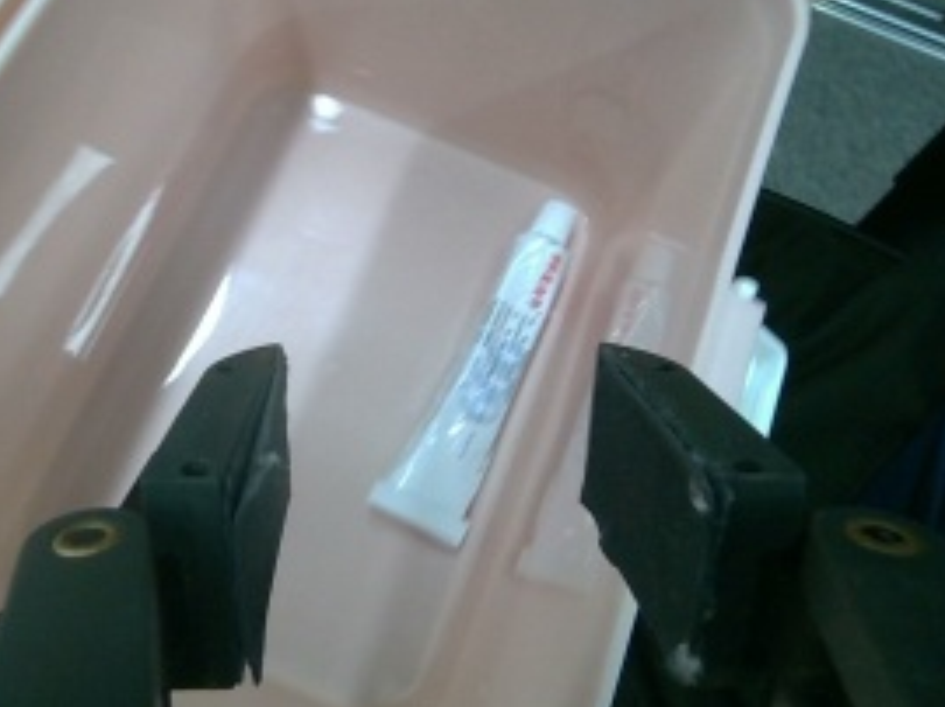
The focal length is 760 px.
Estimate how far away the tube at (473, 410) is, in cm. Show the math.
Real size ~ 12.5 cm
Edge pixels: (413, 524), (572, 224)
Size in pixels = sqrt((572 - 413)**2 + (524 - 224)**2) = 340 px
Distance = focal length * real size / size in pixels = 760 * 12.5 / 340 = 27.9 cm
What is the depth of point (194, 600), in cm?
7.4
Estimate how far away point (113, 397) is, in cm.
26.2
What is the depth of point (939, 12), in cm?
107.5
